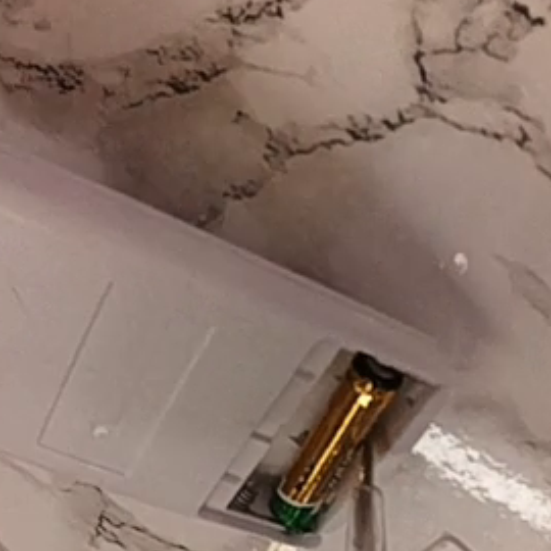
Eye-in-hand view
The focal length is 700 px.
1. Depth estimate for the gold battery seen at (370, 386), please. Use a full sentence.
The estimated depth of the gold battery seen at (370, 386) from the camera is 12.8 cm.
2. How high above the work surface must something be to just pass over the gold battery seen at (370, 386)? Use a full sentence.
The top of the gold battery seen at (370, 386) is 2.0 cm above the work surface.
